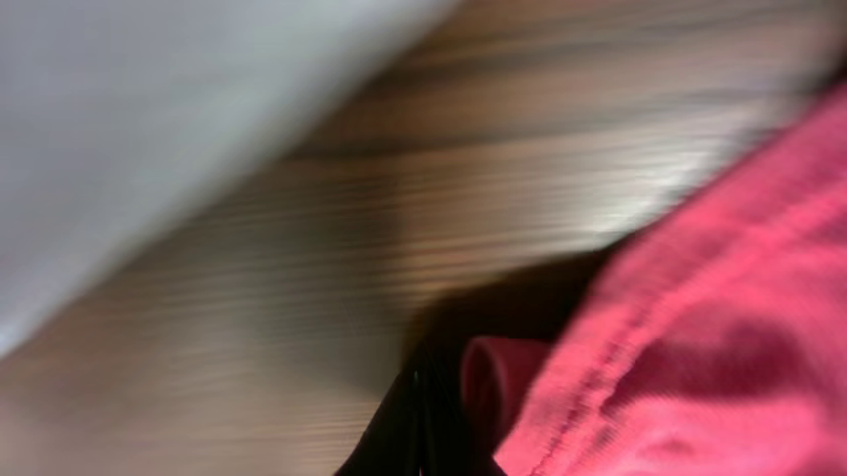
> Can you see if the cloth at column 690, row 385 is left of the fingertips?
no
